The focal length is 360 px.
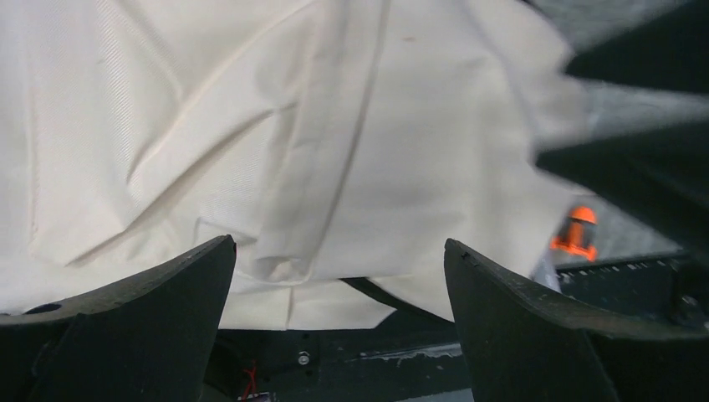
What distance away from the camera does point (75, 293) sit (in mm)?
246

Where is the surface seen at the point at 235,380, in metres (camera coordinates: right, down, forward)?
(-0.102, 0.152, 0.308)

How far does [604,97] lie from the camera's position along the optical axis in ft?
1.174

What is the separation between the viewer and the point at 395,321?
0.364m

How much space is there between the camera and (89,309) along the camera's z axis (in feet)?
0.241

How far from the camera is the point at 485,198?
0.248 meters

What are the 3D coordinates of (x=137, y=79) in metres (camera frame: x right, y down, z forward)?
(-0.121, -0.069, 0.200)

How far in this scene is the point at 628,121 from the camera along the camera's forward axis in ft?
1.204

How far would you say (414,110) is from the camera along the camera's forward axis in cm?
21.7

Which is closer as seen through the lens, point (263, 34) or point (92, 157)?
point (263, 34)

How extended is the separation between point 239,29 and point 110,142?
0.106 metres

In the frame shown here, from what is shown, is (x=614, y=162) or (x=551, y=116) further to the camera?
(x=551, y=116)

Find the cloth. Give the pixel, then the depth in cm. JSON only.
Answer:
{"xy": [339, 250], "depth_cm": 25.2}

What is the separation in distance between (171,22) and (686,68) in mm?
254

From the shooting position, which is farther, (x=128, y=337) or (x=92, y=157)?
(x=92, y=157)

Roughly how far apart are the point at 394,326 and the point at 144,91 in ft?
0.966

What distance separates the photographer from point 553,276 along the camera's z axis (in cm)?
37.2

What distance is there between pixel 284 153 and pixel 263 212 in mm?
37
